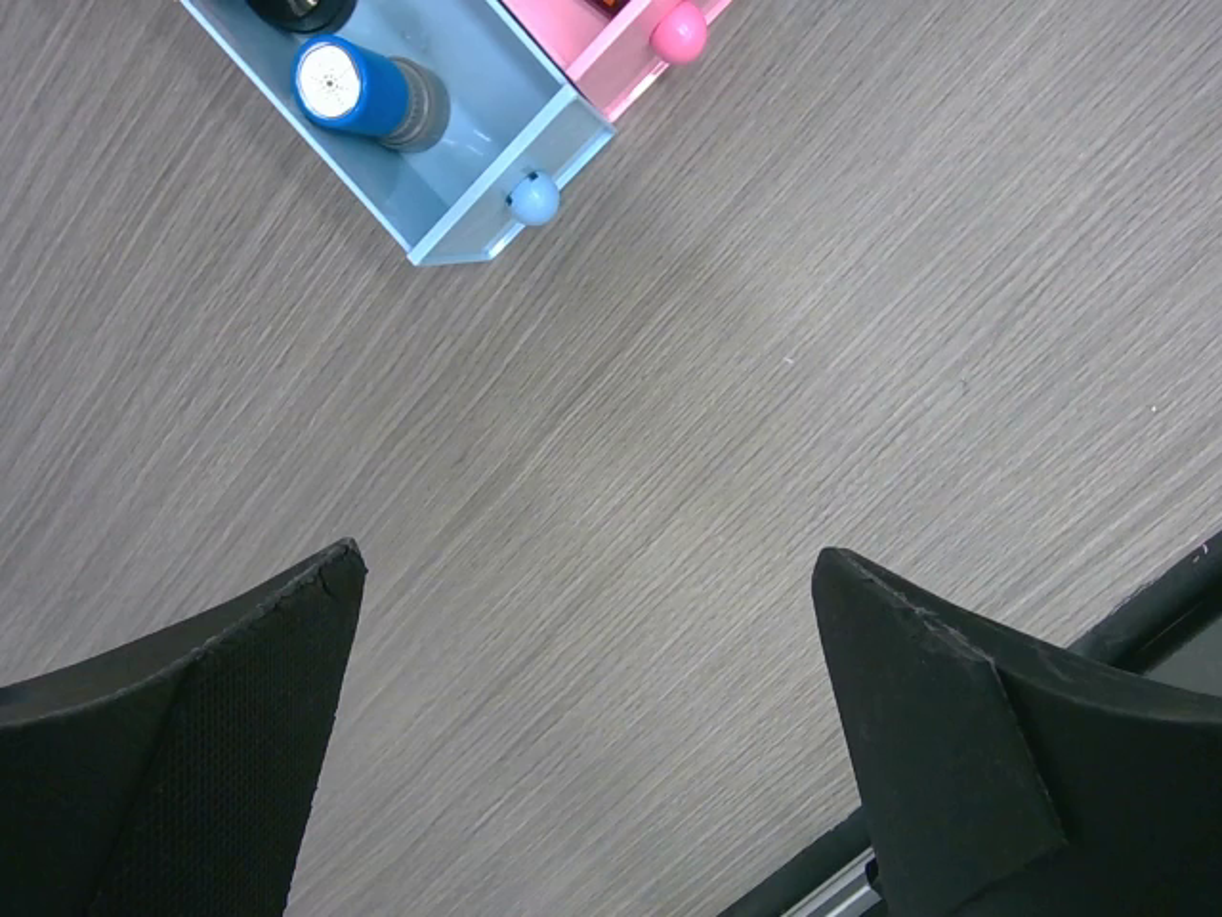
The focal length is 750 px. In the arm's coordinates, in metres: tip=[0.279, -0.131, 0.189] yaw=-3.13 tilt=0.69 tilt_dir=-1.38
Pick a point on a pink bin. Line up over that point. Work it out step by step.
Pink bin: pixel (613, 56)
Where the gripper would land: (662, 422)
Gap right in the image ≈ -0.012 m
Gap up in the image ≈ 0.126 m
Image right, in the arm's axes = (cos(yaw), sin(yaw)) = (cos(-3.13), sin(-3.13)) = (-1.000, -0.012)
Image up, in the arm's axes = (-sin(yaw), cos(yaw)) = (0.012, -1.000)
Move = gap right · image right + gap up · image up = -0.012 · (-1.000, -0.012) + 0.126 · (0.012, -1.000) = (0.014, -0.126) m
New position = tip + move = (0.279, -0.131) + (0.014, -0.126) = (0.293, -0.257) m
Length of the move = √(0.014² + (-0.126)²) = 0.127 m
Lined up to begin with (within 0.02 m)? 0.127 ≥ 0.02, so no
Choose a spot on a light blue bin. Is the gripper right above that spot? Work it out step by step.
Light blue bin: pixel (455, 220)
Where the gripper would land: (662, 422)
Gap right in the image ≈ -0.060 m
Gap up in the image ≈ 0.075 m
Image right, in the arm's axes = (cos(yaw), sin(yaw)) = (cos(-3.13), sin(-3.13)) = (-1.000, -0.012)
Image up, in the arm's axes = (-sin(yaw), cos(yaw)) = (0.012, -1.000)
Move = gap right · image right + gap up · image up = -0.060 · (-1.000, -0.012) + 0.075 · (0.012, -1.000) = (0.061, -0.074) m
New position = tip + move = (0.279, -0.131) + (0.061, -0.074) = (0.340, -0.205) m
Length of the move = √(0.061² + (-0.074)²) = 0.096 m
Lined up (within 0.02 m)? 0.096 ≥ 0.02, so no
